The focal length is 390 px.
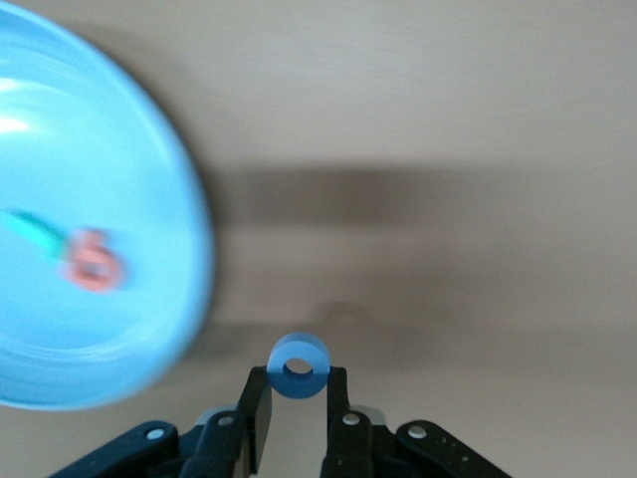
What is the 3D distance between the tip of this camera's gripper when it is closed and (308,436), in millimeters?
83

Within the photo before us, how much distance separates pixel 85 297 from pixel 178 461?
0.138 m

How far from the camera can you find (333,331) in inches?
8.23

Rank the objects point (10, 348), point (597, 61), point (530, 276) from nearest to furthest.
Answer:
point (597, 61)
point (530, 276)
point (10, 348)

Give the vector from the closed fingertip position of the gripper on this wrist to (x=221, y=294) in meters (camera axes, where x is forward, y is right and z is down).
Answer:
(0.043, -0.044, -0.035)

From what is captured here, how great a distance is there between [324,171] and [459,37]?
0.083 m

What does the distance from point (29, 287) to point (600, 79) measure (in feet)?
0.977

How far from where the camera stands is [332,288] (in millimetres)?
202

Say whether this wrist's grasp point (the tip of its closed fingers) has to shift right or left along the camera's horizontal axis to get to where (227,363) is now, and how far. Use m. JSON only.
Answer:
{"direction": "left", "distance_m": 0.043}

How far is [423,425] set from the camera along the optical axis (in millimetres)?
110

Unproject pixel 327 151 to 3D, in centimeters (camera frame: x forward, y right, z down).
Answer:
(18.4, 0.3, -4.3)

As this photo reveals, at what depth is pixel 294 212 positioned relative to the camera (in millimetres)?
193

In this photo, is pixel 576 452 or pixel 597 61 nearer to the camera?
pixel 597 61

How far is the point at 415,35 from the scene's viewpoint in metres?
0.167

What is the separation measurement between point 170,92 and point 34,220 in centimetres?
9.9

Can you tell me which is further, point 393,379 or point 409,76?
point 393,379

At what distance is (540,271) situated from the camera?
0.192 meters

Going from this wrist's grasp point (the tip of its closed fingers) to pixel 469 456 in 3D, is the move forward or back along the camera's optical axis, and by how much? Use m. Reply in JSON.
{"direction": "back", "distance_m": 0.066}

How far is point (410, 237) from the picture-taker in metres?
0.192

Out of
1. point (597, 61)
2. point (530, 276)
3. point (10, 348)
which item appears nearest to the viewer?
point (597, 61)

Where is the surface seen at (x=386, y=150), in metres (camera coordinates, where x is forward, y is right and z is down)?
(0.182, 0.031, -0.044)

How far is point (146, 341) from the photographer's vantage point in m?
0.202

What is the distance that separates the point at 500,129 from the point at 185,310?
0.172 metres

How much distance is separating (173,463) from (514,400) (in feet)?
0.609

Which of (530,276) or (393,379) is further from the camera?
(393,379)

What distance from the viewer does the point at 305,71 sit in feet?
0.572

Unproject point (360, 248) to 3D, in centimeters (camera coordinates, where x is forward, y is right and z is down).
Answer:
(19.6, 2.0, 0.3)
